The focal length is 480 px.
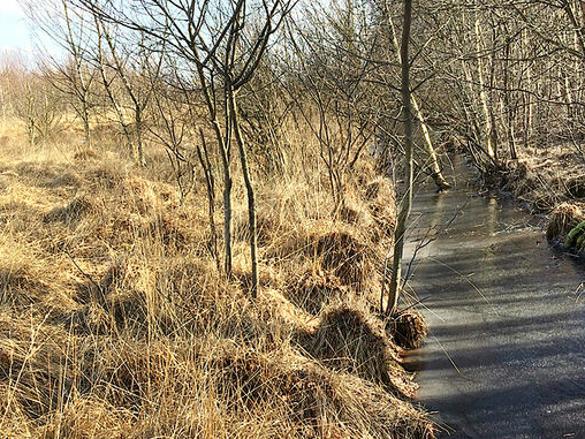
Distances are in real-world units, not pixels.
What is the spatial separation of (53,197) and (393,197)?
4826mm

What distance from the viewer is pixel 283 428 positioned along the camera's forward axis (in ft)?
7.72

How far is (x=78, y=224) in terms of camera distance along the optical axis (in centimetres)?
483

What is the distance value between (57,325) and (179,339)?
0.91m

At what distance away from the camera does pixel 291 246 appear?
437cm

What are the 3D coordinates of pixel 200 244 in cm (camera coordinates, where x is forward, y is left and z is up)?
(401, 77, -21)

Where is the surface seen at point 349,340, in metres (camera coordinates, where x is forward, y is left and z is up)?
(3.18, -0.37, -0.79)

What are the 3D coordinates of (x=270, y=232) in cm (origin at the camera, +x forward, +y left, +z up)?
(466, 22, -12)

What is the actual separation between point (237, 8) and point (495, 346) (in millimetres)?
2809

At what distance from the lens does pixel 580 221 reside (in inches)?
216

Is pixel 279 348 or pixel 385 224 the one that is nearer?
pixel 279 348

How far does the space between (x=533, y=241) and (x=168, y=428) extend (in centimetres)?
493

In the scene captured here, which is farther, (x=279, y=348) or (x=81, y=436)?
(x=279, y=348)

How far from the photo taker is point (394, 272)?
3.44 meters

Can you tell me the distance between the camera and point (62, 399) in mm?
2187

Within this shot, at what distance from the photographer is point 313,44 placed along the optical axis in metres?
7.55

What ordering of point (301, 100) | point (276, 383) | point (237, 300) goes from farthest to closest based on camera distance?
point (301, 100)
point (237, 300)
point (276, 383)

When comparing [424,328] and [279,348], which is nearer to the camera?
[279,348]

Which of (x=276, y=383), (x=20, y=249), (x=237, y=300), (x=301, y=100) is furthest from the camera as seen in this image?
(x=301, y=100)

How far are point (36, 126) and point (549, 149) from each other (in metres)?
12.7

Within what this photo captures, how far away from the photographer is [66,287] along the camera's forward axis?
3.49 metres

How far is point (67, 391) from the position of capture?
2.34 meters

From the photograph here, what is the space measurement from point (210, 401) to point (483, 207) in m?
6.21
